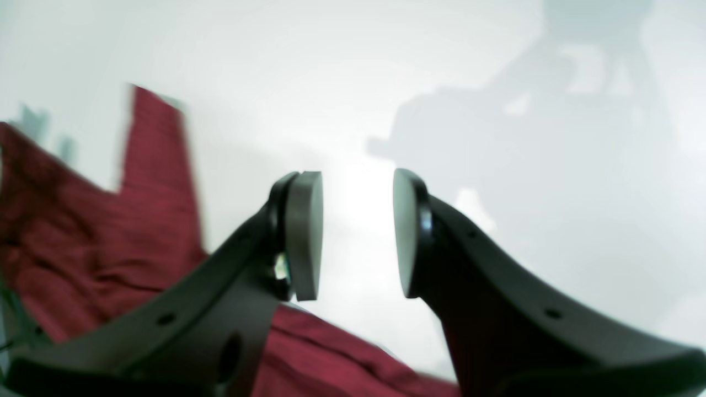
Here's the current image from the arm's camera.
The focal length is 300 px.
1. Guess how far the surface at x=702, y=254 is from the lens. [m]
0.158 m.
